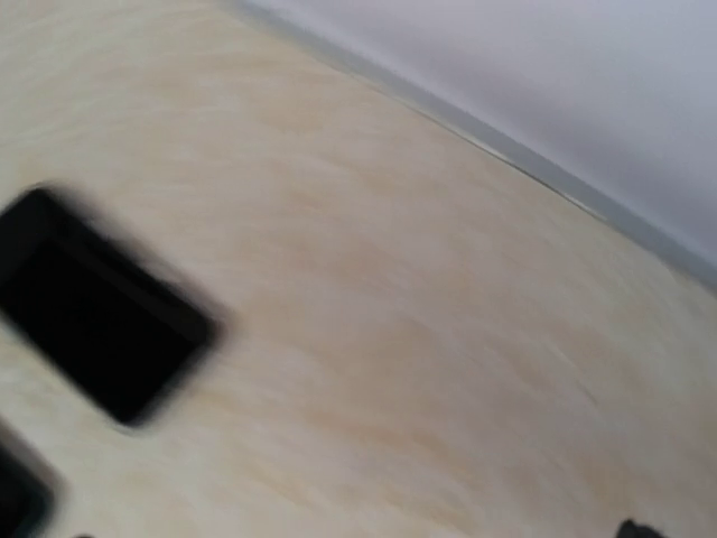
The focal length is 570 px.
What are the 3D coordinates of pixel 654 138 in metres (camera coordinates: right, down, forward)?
(0.203, -0.088, 0.352)

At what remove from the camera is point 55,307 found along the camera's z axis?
277 mm

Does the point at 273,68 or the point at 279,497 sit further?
the point at 273,68

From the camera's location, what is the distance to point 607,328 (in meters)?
0.330

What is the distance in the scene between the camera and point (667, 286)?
0.355 m

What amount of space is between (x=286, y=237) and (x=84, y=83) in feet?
0.613

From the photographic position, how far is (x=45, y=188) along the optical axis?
30.7cm

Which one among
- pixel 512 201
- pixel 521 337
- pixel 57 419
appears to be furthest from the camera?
pixel 512 201

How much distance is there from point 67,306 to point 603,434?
296 millimetres

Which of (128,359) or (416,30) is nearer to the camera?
(128,359)

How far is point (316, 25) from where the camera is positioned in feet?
1.406

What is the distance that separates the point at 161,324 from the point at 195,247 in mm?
52

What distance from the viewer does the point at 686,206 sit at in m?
0.376

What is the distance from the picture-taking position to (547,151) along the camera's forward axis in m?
0.407

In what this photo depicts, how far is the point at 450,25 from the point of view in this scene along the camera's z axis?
373 millimetres

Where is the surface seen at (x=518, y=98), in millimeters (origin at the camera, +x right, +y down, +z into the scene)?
(117, -122, 389)

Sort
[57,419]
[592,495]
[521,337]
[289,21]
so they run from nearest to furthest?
[57,419] → [592,495] → [521,337] → [289,21]

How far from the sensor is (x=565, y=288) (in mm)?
340

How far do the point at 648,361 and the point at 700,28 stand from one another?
200 millimetres

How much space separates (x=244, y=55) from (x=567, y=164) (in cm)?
25.0

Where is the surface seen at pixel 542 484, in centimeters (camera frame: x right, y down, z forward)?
(9.8, 11.1, 27.6)

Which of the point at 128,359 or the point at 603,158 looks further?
the point at 603,158

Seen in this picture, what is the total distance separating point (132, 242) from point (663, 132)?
0.340 meters
